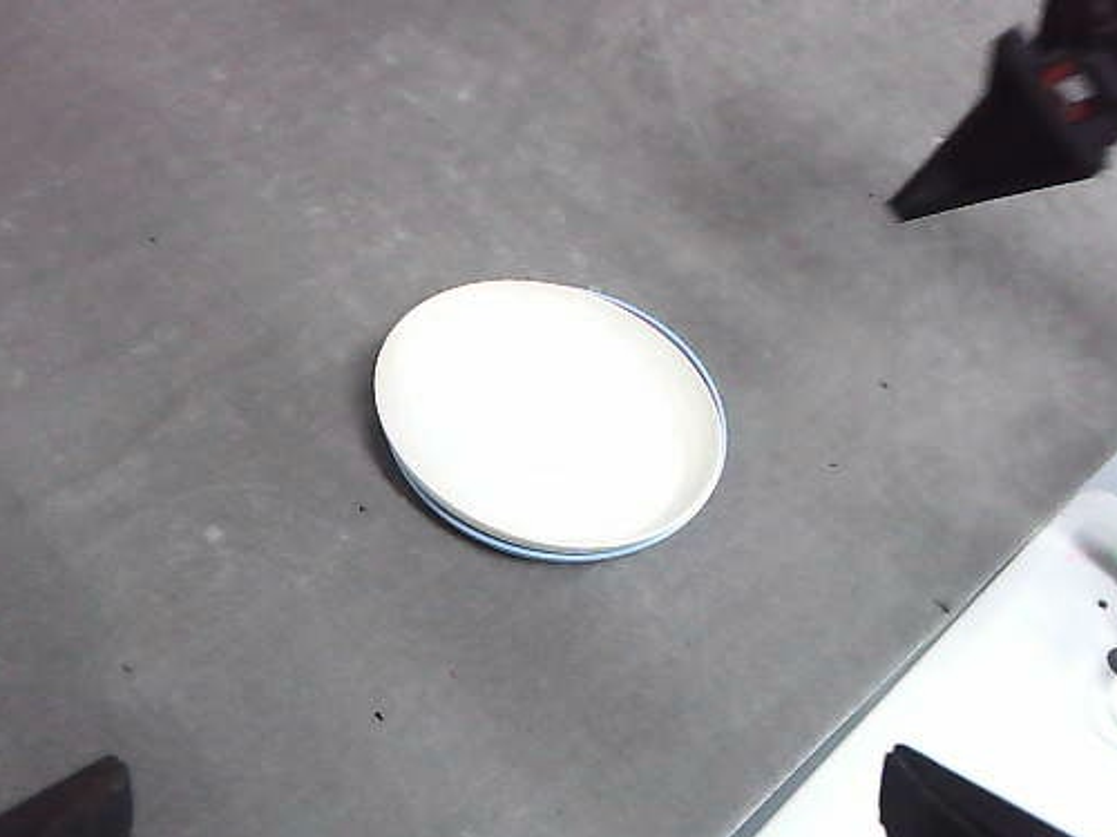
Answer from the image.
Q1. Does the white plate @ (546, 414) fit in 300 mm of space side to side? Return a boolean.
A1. True

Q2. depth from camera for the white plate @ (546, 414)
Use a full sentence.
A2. The distance from the camera to the white plate @ (546, 414) is 59 cm.

